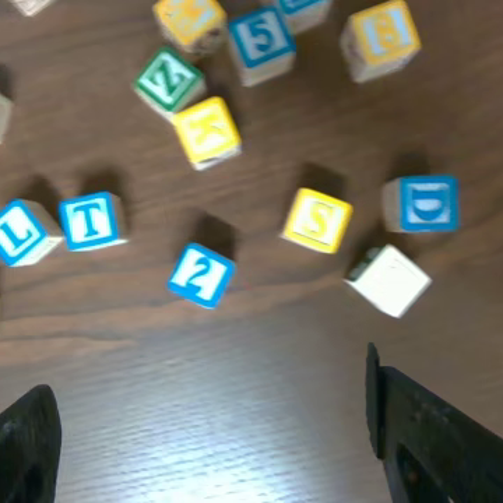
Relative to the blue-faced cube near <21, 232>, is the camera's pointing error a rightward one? yes
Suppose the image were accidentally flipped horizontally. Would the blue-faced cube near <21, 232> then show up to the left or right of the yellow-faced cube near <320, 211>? right
